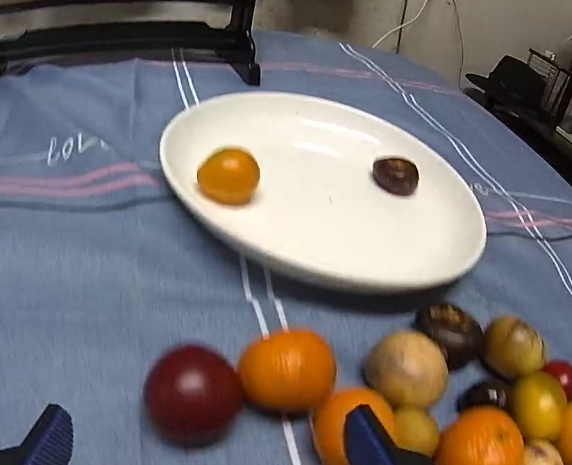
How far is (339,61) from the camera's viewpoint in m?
0.652

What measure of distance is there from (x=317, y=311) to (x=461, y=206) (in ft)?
0.584

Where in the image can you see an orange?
[337,431]

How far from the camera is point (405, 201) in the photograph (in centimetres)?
35.9

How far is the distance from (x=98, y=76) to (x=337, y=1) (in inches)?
37.76

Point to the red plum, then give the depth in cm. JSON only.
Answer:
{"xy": [193, 393], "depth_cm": 15.2}

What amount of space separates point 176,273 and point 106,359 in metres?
0.072

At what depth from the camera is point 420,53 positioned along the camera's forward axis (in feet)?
4.352

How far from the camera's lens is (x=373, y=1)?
3.903 feet

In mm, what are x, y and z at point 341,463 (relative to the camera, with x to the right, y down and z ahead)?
(27, 94, 157)

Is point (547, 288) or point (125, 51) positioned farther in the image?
point (125, 51)

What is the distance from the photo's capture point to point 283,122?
0.407m

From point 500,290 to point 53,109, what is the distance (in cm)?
44.3

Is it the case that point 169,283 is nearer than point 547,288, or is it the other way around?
point 169,283

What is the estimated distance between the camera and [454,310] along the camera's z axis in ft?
0.795

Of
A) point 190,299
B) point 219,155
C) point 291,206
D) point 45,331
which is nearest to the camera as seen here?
point 45,331

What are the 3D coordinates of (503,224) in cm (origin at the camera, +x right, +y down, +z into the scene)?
(21.6, -1.5, 38.3)

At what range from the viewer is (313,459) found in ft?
0.571

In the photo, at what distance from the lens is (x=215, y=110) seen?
36.5cm
